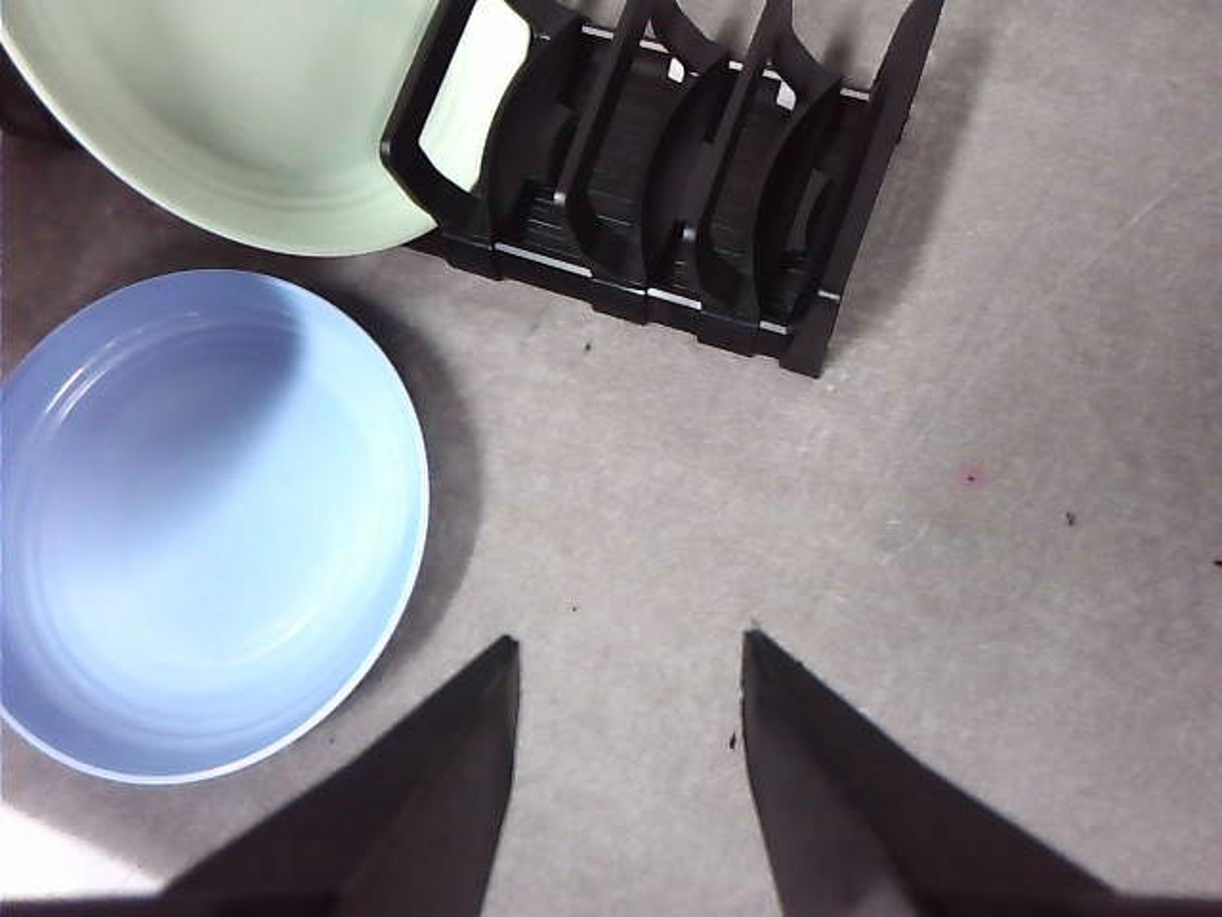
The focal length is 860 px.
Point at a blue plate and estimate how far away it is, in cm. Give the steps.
Location: (214, 457)
Edges: (213, 272), (213, 774)
Span in pixels = 774 - 272 = 502 px
True span ≈ 19.7 cm
Depth = focal length × true span / span in pixels = 860 × 19.7 / 502 = 33.7 cm
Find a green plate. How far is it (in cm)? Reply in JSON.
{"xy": [239, 113], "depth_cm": 32.3}
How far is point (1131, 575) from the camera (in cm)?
31.7
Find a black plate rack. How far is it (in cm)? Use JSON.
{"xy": [673, 182], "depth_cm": 35.3}
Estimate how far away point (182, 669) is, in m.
0.342
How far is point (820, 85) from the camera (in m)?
0.338
